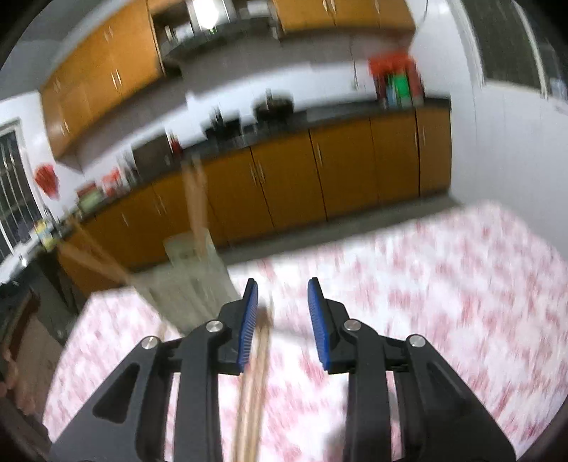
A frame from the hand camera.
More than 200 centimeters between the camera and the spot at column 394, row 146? no
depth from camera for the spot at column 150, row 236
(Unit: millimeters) about 1555 millimeters
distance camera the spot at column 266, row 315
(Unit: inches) about 13.0 inches
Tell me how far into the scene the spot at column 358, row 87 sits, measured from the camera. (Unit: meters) about 1.537 meters
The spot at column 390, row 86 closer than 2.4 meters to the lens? yes
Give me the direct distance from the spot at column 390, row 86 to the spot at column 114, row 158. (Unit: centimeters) about 274.8 centimeters
